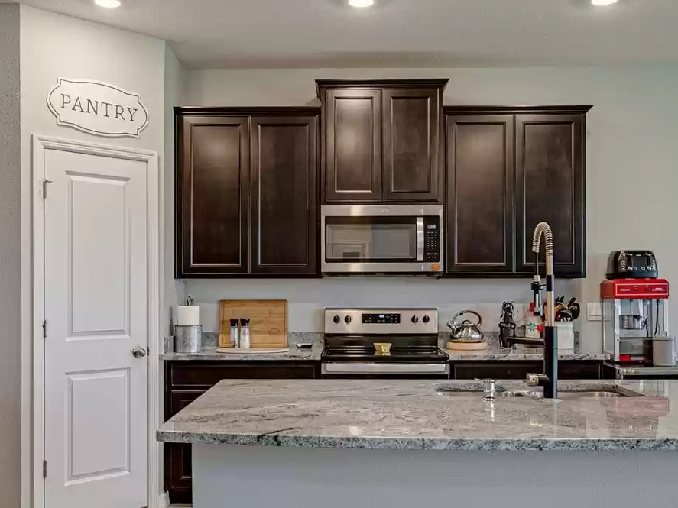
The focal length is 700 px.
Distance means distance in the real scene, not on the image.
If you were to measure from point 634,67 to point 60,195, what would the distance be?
3.67m

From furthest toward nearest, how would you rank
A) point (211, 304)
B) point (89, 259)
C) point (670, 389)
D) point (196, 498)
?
point (211, 304) → point (89, 259) → point (670, 389) → point (196, 498)

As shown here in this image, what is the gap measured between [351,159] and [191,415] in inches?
100

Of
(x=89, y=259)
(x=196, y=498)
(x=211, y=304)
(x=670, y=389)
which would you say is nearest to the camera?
(x=196, y=498)

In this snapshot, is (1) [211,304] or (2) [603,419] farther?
(1) [211,304]

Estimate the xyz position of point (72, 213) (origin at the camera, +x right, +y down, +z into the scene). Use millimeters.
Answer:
(-1422, -211, 3756)

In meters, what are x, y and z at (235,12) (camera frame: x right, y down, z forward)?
(-0.54, -1.25, 3.76)

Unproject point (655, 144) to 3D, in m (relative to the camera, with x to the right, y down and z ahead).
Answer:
(2.09, -0.71, 4.71)

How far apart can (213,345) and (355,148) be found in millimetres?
1571

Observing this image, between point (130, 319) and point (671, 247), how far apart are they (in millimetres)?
3490

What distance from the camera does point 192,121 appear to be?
14.2ft

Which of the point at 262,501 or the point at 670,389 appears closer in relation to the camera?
the point at 262,501

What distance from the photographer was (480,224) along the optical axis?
4.36 meters

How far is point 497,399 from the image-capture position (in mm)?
2382

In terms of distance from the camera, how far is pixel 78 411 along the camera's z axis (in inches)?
146

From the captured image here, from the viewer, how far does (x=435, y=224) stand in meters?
4.31

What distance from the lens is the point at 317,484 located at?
1.98 m

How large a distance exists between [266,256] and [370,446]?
2679 mm

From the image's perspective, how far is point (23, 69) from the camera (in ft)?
12.0

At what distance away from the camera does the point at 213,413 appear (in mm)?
2059

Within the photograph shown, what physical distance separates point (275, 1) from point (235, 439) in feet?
8.30

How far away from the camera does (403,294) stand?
4.63 m

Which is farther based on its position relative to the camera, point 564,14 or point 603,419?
point 564,14
